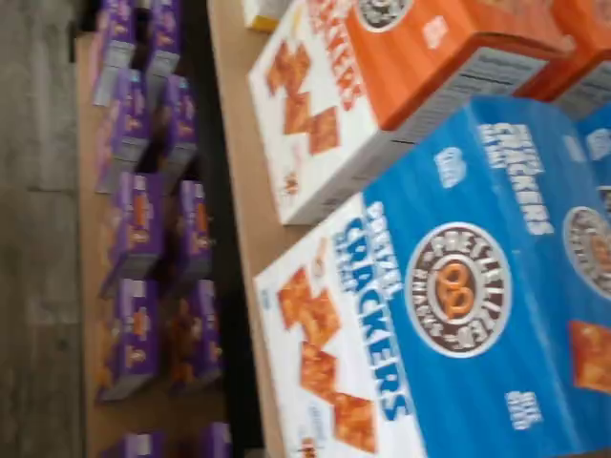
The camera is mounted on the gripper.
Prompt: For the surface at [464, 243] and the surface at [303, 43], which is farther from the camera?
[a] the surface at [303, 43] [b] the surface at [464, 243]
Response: [a]

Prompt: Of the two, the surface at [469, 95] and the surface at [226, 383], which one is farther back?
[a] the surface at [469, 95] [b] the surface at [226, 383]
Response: [b]

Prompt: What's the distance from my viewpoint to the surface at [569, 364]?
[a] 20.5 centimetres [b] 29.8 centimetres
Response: [a]

